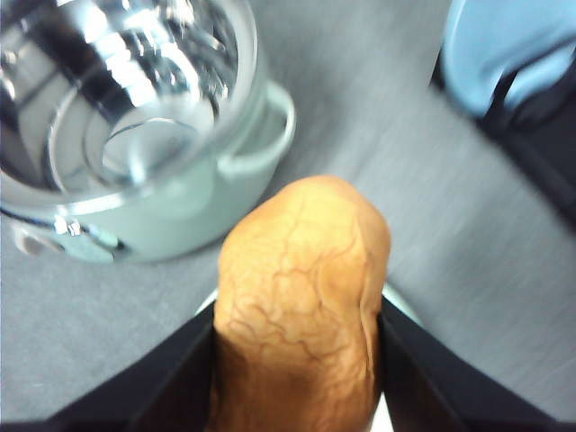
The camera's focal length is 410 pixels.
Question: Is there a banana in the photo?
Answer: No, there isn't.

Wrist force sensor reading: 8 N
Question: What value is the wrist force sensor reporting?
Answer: The wrist force sensor is reporting 8 N.

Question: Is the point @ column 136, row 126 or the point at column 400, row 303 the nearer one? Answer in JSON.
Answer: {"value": "point at column 400, row 303"}

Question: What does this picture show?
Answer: A rounded orange-brown object is held up close to the camera between dark gripper fingers, with a pale green pot with a shiny metal interior and other items on a grey surface behind it.

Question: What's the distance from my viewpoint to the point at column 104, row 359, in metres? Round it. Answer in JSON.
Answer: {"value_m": 0.35}

